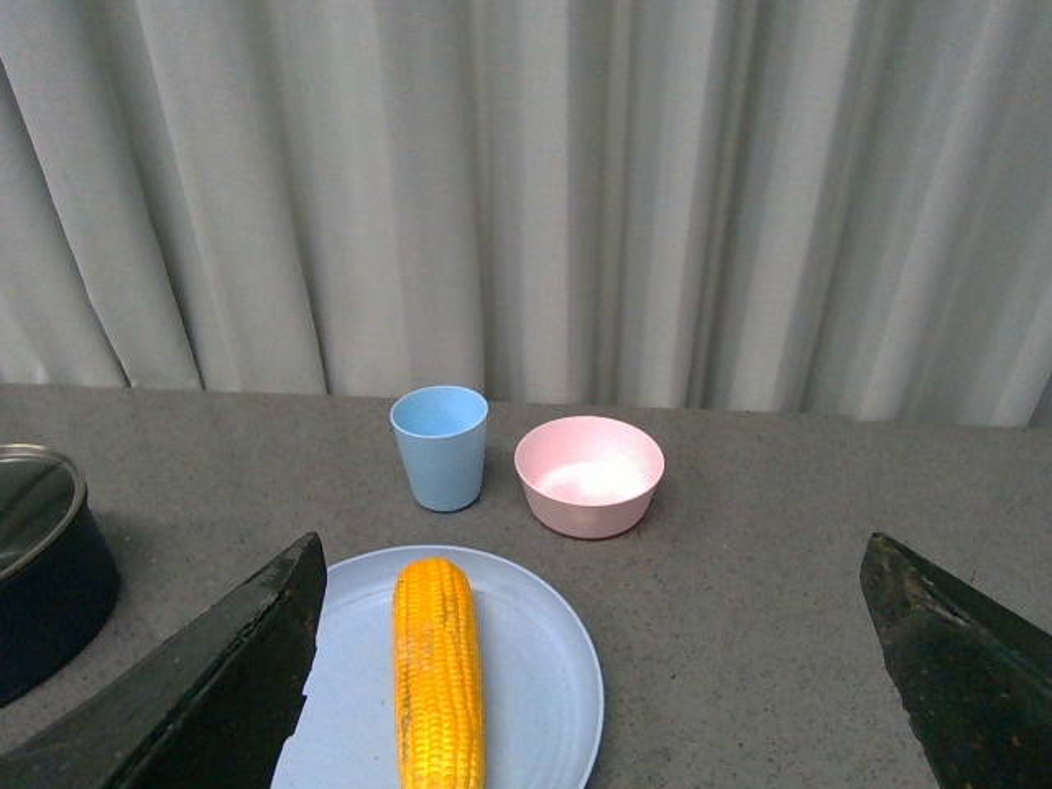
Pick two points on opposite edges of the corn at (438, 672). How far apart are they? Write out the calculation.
Actual size ≈ 4.8 cm
Edges: (392, 674), (481, 672)
Size in pixels = √((481 − 392)² + (674 − 672)²) = 89 px
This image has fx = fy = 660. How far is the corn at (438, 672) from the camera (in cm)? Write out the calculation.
Depth = focal length × actual size / size in pixels = 660 × 4.8 / 89 = 35.6 cm
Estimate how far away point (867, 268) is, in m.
0.627
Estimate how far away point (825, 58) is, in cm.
51.8
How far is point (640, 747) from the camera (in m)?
0.362
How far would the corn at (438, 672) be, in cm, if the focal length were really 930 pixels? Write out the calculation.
Depth = focal length × actual size / size in pixels = 930 × 4.8 / 89 = 50.2 cm
